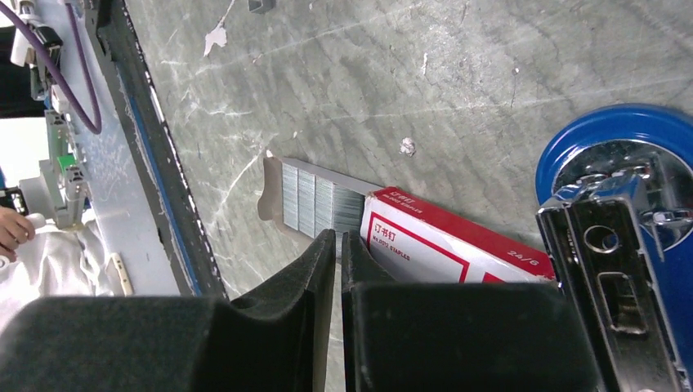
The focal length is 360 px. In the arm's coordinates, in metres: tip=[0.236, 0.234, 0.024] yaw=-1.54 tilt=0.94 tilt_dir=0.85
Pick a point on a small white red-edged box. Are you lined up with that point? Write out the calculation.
Small white red-edged box: pixel (429, 247)
Spot straight below the gripper: (363, 229)
Gap right in the image ≈ 0.044 m
Gap up in the image ≈ 0.011 m, after correcting for the viewing angle (in raw pixels, the point is below the landing spot)
Image right, in the arm's axes = (cos(yaw), sin(yaw)) = (cos(-1.54), sin(-1.54)) = (0.031, -1.000)
Image up, in the arm's axes = (-sin(yaw), cos(yaw)) = (1.000, 0.031)
Move = gap right × image right + gap up × image up = 0.044 × (0.031, -1.000) + 0.011 × (1.000, 0.031) = (0.012, -0.044) m
Goal = tip + move = (0.236, 0.234) + (0.012, -0.044) = (0.248, 0.190) m
Distance to move = √(0.012² + (-0.044)²) = 0.046 m
Lined up (within 0.02 m)? 0.046 ≥ 0.02, so no
